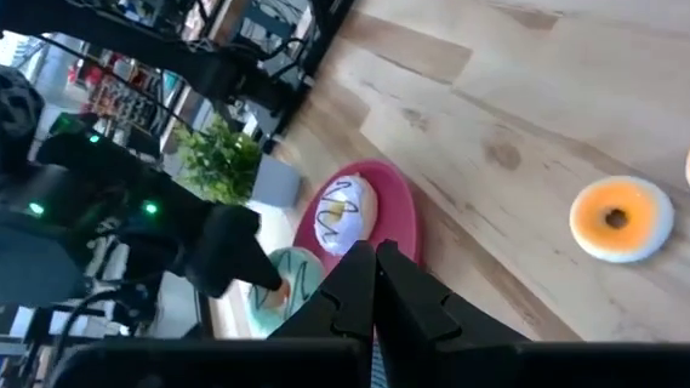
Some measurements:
<question>The point at [615, 13] — depth?</question>
<answer>approx. 27.5 centimetres</answer>
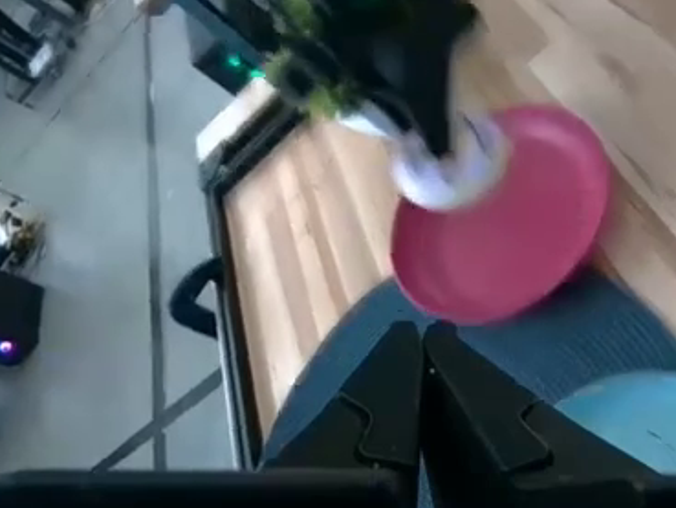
<question>The point at [381, 175] — depth?</question>
<answer>approx. 63.6 centimetres</answer>
